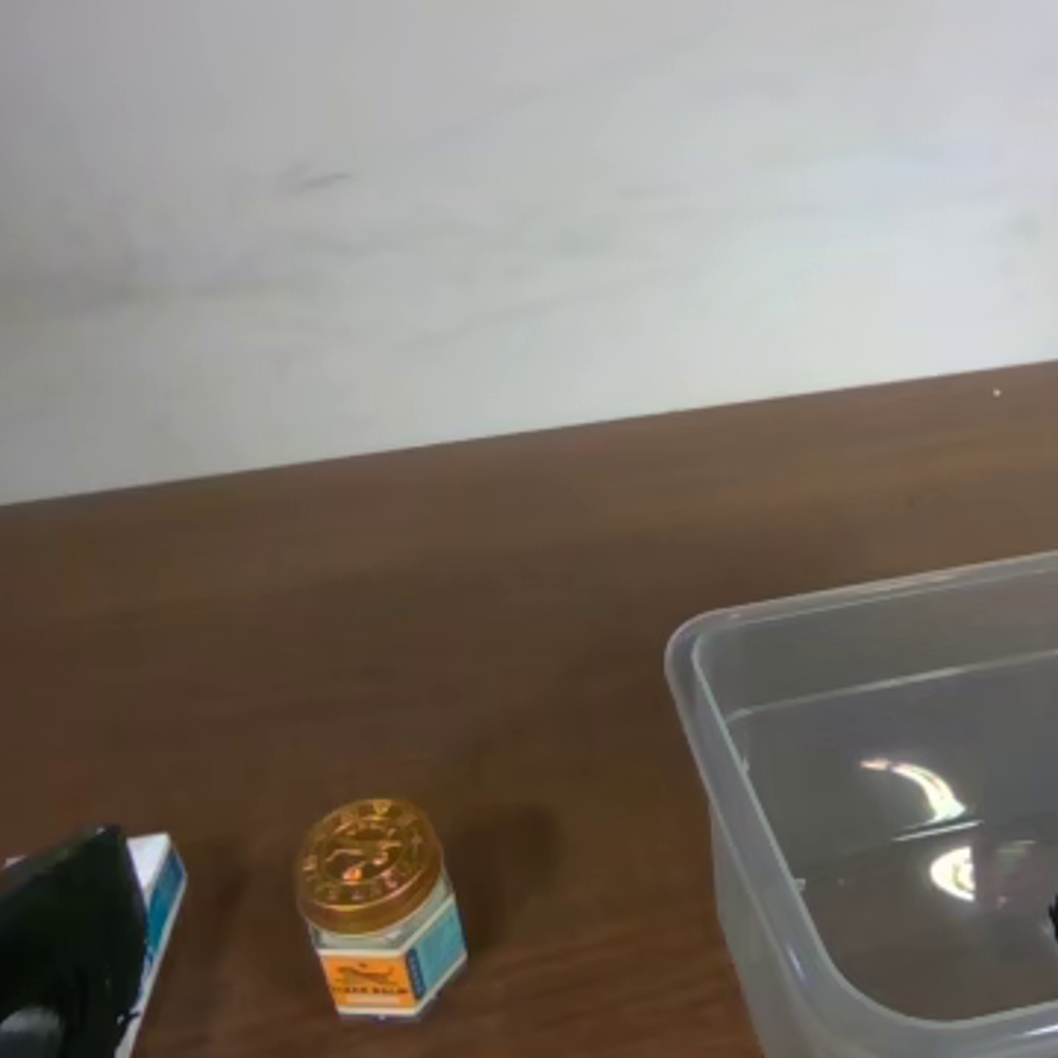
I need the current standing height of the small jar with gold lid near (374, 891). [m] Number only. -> 0.053
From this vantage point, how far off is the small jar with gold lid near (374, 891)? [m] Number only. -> 0.247
